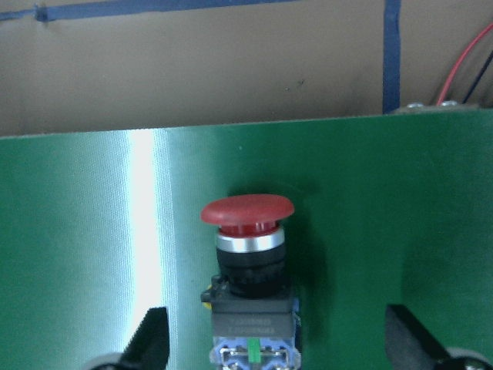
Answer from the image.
Q: How big is the sideways gap from the hand to the red-capped button seen at column 250, row 215, and which way? Report lengths in centimeters.
A: left 1 cm
Q: In the tool frame, what's the up-or-down component of the offset to the red-capped button seen at column 250, row 215 from the tool axis? Report lengths in centimeters.
A: up 5 cm
